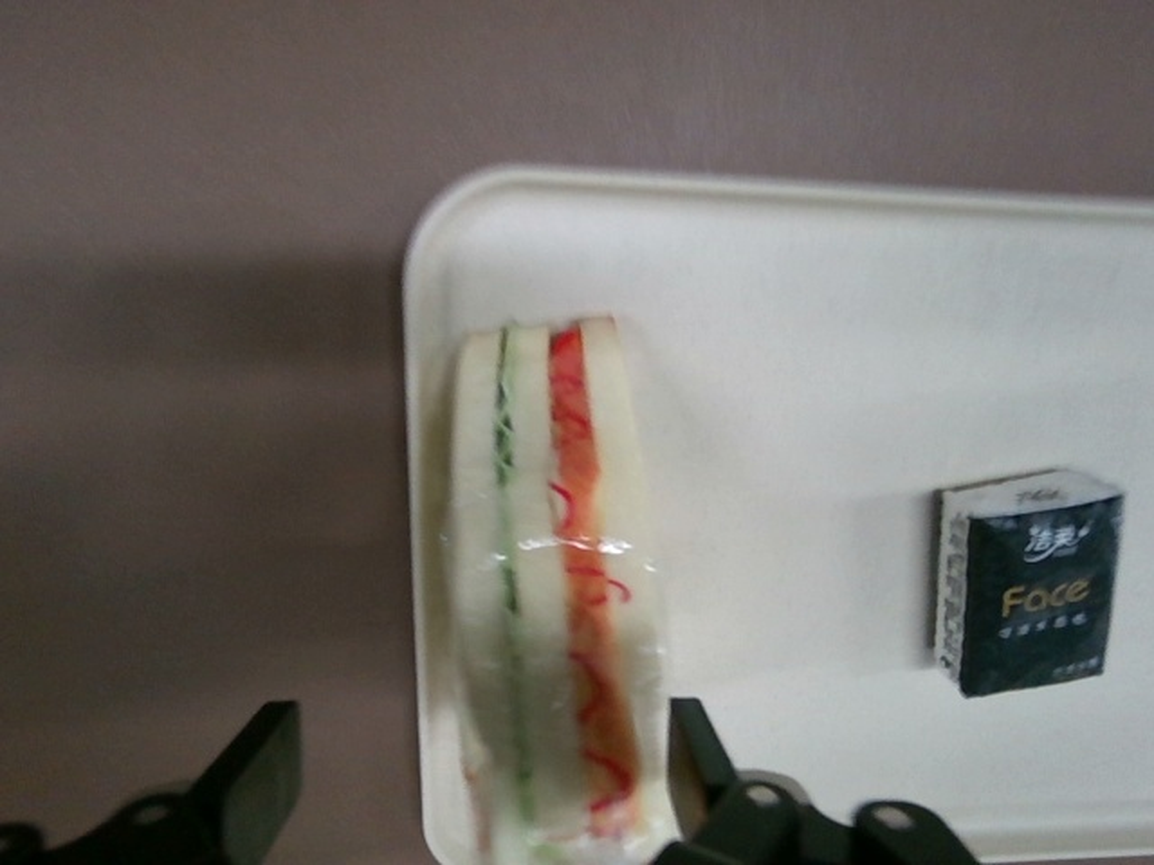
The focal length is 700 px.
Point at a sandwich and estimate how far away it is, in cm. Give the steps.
Pixel: (550, 597)
Edge pixels: (450, 605), (658, 588)
Size in pixels = √((658 - 450)² + (605 - 588)²) = 209 px
Actual size ≈ 5.0 cm
Depth = focal length × actual size / size in pixels = 700 × 5.0 / 209 = 16.7 cm
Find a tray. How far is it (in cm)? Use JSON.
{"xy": [866, 361], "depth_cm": 23.7}
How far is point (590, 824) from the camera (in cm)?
16.5
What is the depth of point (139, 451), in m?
0.221
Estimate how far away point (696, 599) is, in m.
0.255
